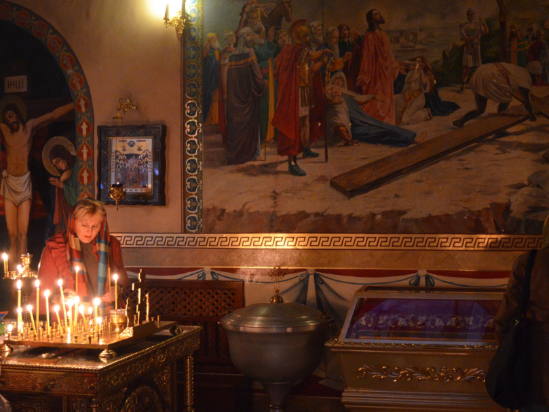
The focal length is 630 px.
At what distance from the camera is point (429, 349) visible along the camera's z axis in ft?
13.2

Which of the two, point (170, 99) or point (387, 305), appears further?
point (170, 99)

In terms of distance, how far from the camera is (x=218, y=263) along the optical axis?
549 cm

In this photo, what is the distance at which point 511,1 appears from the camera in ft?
16.2

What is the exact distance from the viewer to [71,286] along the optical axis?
13.2ft

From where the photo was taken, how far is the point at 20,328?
3432 mm

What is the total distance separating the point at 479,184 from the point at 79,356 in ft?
10.7

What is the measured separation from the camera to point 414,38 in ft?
16.8

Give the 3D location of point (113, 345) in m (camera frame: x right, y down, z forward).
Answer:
(-0.81, 0.71, 3.25)

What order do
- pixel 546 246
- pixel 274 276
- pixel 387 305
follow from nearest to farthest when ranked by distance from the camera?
pixel 546 246 < pixel 387 305 < pixel 274 276

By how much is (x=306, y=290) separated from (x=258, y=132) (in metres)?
1.42

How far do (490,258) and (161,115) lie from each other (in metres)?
3.09

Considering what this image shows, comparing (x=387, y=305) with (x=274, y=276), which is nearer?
(x=387, y=305)

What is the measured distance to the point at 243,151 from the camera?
5501 millimetres

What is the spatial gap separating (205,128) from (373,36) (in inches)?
64.8

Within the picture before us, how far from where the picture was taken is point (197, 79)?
18.4 ft

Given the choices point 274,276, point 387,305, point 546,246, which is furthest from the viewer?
point 274,276

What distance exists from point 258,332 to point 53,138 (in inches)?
115

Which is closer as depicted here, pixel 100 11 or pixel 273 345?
pixel 273 345

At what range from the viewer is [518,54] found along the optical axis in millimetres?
4917

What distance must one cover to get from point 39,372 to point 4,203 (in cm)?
357

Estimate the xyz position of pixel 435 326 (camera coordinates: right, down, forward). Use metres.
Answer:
(1.10, 0.83, 4.20)

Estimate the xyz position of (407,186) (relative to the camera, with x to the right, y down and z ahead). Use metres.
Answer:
(1.09, -0.16, 5.09)
